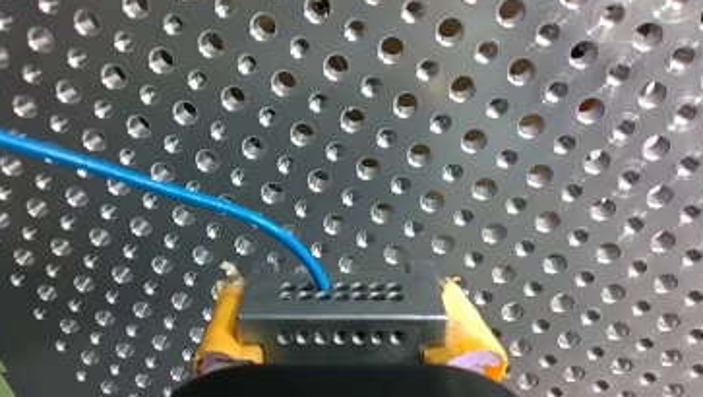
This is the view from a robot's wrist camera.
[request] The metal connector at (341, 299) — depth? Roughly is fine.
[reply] About 119 mm
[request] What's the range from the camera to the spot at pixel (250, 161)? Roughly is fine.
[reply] About 226 mm
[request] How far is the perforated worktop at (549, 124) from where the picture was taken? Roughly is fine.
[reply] About 212 mm
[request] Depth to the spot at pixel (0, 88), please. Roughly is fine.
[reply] About 220 mm
